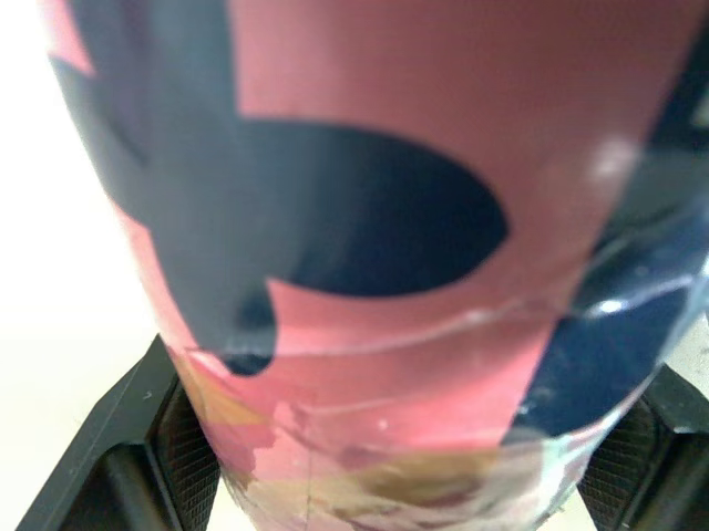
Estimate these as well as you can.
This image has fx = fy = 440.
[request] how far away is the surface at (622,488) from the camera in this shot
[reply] approx. 0.066 meters
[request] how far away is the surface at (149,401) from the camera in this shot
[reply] approx. 0.063 meters
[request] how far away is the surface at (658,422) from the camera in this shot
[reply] approx. 0.060 meters
